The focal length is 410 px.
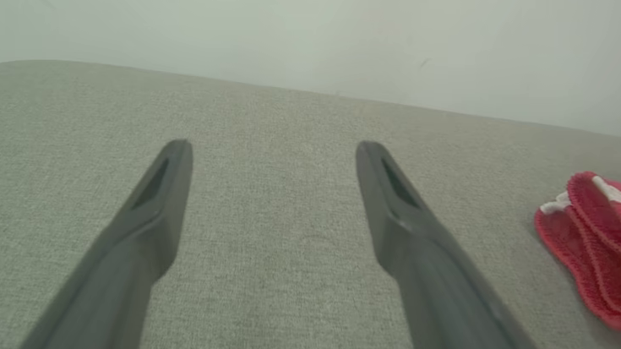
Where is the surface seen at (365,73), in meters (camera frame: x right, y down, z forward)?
(0.088, -0.164, 0.661)

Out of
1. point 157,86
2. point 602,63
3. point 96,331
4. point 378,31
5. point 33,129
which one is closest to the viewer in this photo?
point 96,331

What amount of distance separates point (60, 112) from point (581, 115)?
0.799 m

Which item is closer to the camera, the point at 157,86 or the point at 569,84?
the point at 157,86

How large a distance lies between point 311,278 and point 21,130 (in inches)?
10.35

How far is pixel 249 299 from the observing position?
22.9 centimetres

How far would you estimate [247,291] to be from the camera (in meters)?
0.232

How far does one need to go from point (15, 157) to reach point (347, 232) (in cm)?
24.8

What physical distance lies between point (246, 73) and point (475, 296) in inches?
24.02

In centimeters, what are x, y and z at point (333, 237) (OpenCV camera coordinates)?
(1.4, 4.0, 27.4)

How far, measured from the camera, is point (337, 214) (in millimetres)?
292

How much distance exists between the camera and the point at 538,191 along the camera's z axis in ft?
1.213

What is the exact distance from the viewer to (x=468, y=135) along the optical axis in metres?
0.443

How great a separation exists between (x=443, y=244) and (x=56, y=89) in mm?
409

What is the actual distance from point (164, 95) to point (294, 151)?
0.152 metres

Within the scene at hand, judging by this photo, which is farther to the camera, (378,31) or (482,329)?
(378,31)

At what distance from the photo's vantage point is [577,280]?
28.1 centimetres

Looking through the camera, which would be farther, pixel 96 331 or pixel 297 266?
pixel 297 266

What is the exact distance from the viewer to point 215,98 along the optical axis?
0.404m

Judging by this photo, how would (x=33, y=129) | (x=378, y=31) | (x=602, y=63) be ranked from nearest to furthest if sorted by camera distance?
(x=33, y=129) → (x=378, y=31) → (x=602, y=63)

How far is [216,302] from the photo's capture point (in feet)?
0.735

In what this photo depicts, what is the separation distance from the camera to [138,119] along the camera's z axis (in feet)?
1.133

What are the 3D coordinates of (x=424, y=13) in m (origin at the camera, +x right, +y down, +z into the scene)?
(0.171, -0.243, 0.616)
